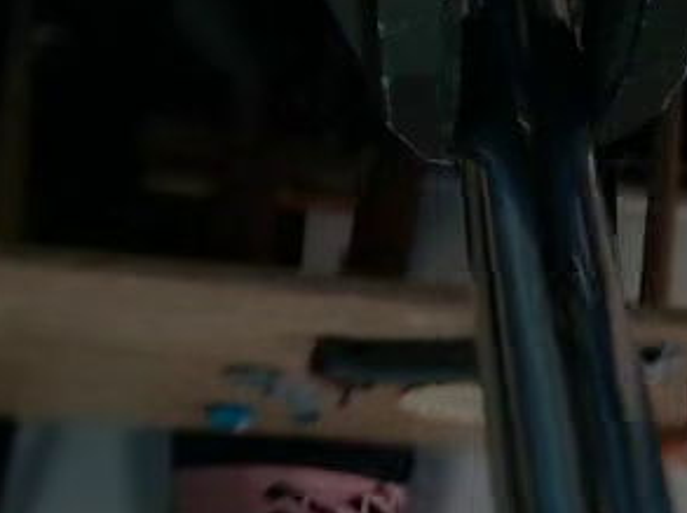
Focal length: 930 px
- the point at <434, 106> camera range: 9.6 centimeters.
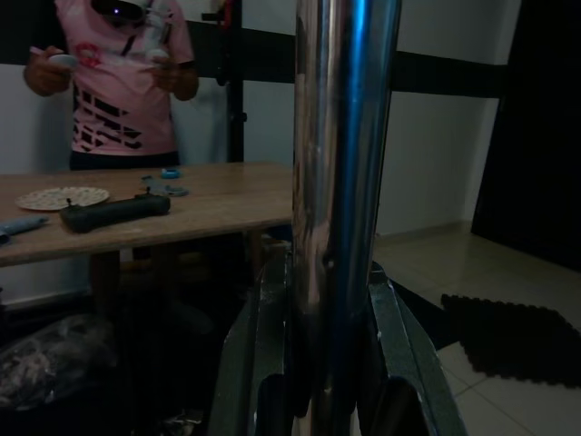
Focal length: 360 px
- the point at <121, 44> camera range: 97.4 centimeters.
